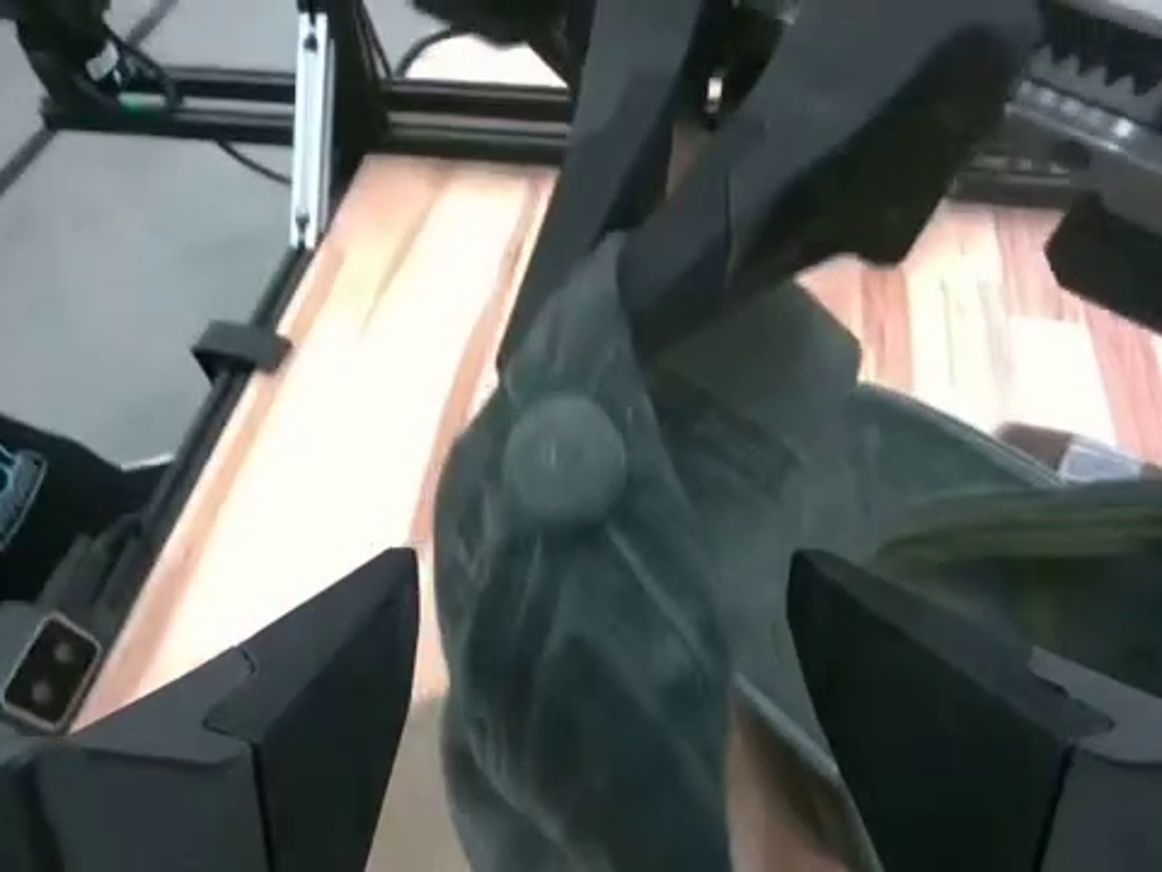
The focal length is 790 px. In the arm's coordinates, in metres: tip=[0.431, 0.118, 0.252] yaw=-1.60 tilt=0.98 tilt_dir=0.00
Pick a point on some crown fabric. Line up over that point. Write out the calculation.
Crown fabric: pixel (589, 376)
Where the gripper would land: (606, 575)
Offset right in the picture ≈ -0.002 m
Offset up in the picture ≈ 0.022 m
Picture right, in the arm's axes = (cos(yaw), sin(yaw)) = (cos(-1.60), sin(-1.60)) = (-0.029, -1.000)
Picture up, in the arm's axes = (-sin(yaw), cos(yaw)) = (1.000, -0.029)
Move = offset right · picture right + offset up · picture up = -0.002 · (-0.029, -1.000) + 0.022 · (1.000, -0.029) = (0.022, 0.001) m
Goal = tip + move = (0.431, 0.118) + (0.022, 0.001) = (0.453, 0.119) m
Distance to move = √(0.022² + 0.001²) = 0.022 m
Lined up already (within 0.02 m)? 0.022 ≥ 0.02, so no
